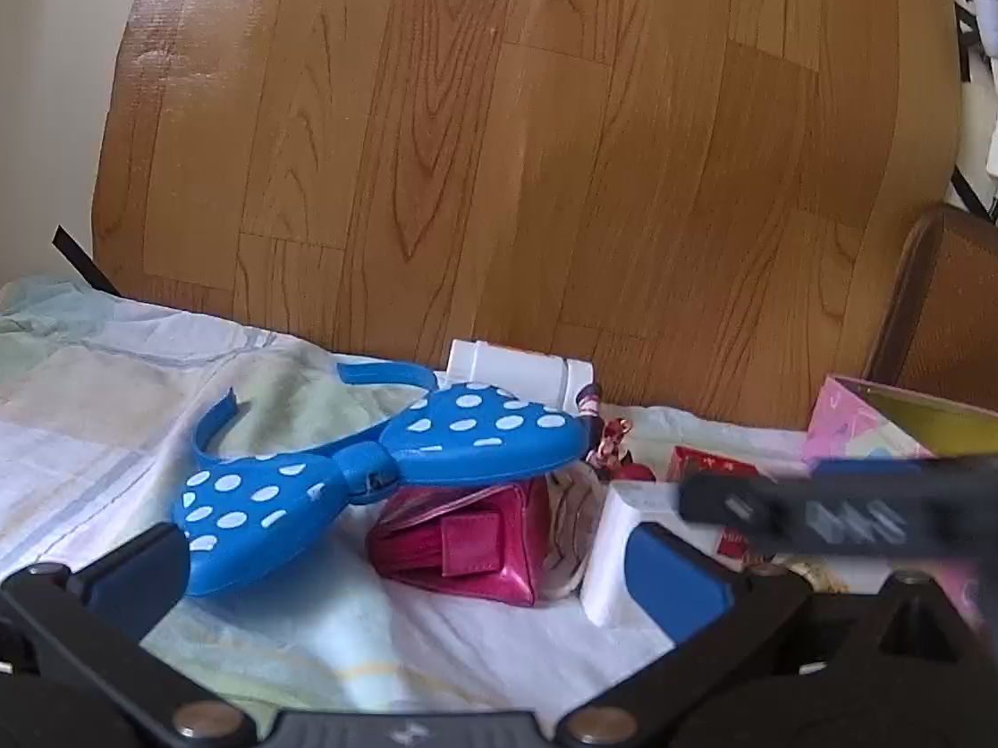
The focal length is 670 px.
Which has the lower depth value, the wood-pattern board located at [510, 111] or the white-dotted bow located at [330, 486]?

The white-dotted bow

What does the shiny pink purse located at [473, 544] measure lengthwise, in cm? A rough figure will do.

Around 7 centimeters

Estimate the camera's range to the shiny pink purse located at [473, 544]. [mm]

Around 253 millimeters

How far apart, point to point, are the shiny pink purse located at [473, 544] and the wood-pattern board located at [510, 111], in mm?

Around 350 millimeters

